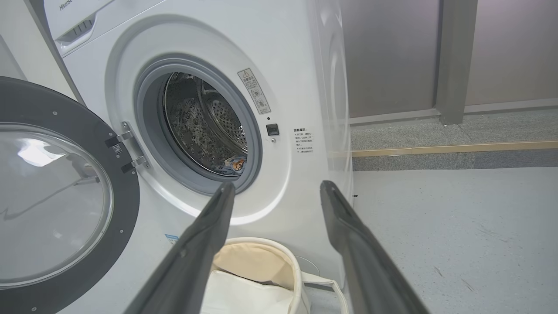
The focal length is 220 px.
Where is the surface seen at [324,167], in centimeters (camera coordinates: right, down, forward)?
(8.8, 2.1, 39.9)

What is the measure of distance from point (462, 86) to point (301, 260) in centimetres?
110.5

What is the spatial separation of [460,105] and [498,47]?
12.12 inches

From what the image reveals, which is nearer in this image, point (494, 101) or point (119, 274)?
point (119, 274)

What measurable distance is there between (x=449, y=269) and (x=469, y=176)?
0.508 meters

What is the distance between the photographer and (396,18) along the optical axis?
1028mm

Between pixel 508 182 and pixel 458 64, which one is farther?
pixel 458 64

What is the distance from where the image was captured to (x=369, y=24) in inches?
42.24

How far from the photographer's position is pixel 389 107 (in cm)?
123.5

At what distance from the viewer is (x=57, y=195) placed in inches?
17.19

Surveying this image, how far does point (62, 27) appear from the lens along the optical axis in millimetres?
458

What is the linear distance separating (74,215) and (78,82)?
12.89 inches

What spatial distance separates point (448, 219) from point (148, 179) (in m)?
0.997

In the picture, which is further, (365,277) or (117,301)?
(117,301)

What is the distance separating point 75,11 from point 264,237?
26.34 inches

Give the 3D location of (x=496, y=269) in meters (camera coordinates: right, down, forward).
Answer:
(0.592, 0.305, 0.544)

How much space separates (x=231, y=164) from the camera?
0.627 m

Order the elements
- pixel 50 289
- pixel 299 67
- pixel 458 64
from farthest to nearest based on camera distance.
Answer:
1. pixel 458 64
2. pixel 50 289
3. pixel 299 67

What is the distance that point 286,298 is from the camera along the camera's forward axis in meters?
0.526

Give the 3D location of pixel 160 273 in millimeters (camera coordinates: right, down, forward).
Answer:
(-33, 34, 60)

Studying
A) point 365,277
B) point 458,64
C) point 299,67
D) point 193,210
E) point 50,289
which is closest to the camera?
point 365,277

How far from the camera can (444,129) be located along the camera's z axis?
1034 mm

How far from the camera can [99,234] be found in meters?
0.493
